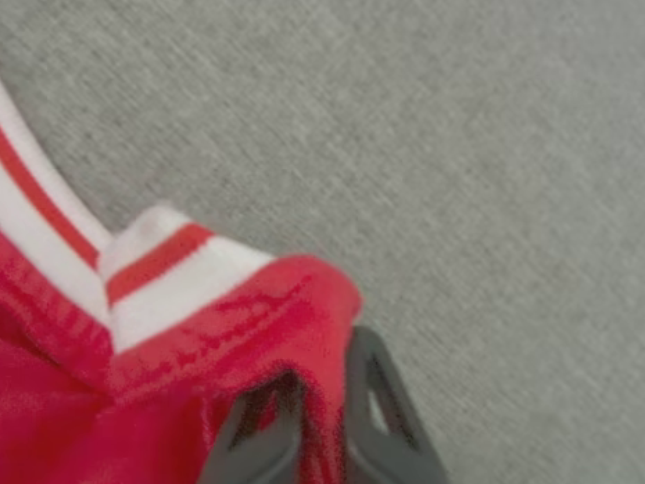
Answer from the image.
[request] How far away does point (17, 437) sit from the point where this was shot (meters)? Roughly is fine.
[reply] About 0.12 m.
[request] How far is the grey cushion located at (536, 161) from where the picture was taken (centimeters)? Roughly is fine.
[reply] About 20 cm.
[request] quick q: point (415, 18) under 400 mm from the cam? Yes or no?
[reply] Yes.
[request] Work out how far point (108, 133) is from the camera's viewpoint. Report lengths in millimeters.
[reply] About 138 mm.
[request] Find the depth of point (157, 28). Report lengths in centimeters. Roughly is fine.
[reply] About 15 cm.
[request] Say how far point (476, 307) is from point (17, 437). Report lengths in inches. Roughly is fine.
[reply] About 5 in.
